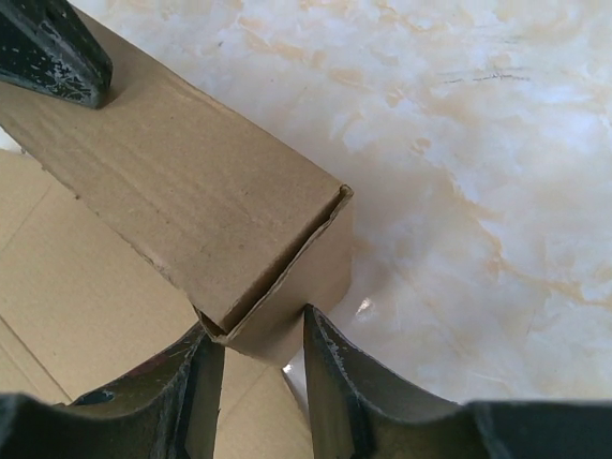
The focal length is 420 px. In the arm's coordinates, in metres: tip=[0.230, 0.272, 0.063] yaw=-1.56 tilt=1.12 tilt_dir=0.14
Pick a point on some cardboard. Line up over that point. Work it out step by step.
Cardboard: pixel (219, 204)
Spot straight below the gripper: (264, 317)
Offset right in the image ≈ 0.000 m
Offset up in the image ≈ 0.026 m
Image right, in the arm's axes = (cos(yaw), sin(yaw)) = (cos(-1.56), sin(-1.56)) = (0.011, -1.000)
Image up, in the arm's axes = (-sin(yaw), cos(yaw)) = (1.000, 0.011)
Move = offset right · image right + offset up · image up = 0.000 · (0.011, -1.000) + 0.026 · (1.000, 0.011) = (0.026, 0.000) m
Target = tip + move = (0.230, 0.272) + (0.026, 0.000) = (0.256, 0.272) m
Distance to move = √(0.026² + 0.000²) = 0.026 m
Lined up already (within 0.02 m)? 0.026 ≥ 0.02, so no
